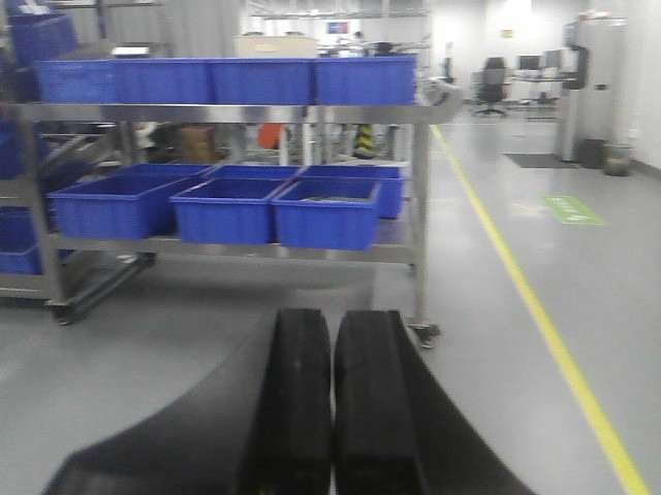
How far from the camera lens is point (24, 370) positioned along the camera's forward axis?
69.55 inches

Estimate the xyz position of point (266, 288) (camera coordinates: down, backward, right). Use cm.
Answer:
(29.9, -235.0, -24.9)

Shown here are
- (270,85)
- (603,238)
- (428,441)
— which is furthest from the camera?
(603,238)

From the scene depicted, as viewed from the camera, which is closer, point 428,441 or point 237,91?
point 428,441

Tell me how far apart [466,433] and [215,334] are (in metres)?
1.975

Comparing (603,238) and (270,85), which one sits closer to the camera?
(270,85)

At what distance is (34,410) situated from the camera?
1.559 meters

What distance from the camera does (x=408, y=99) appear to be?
65.43 inches

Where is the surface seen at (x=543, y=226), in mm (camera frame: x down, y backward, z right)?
(16, -3118, 1355)

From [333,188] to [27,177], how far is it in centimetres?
115.4

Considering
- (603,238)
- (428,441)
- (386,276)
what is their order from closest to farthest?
(428,441) < (386,276) < (603,238)

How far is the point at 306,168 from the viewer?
2337 millimetres

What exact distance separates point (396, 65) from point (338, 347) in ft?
5.395

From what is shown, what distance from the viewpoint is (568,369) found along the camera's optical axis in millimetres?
1698

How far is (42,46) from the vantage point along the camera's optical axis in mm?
1964

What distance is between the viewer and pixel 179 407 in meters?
0.077

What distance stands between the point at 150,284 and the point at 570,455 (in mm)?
1864

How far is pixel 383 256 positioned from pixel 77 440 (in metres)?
1.067

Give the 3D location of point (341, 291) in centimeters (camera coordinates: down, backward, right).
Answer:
(30.5, -229.3, 9.2)

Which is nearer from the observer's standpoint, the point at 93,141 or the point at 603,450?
the point at 603,450

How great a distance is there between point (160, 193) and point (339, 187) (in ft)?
2.361

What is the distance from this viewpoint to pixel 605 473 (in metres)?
1.266

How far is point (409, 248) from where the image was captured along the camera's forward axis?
172.4 centimetres
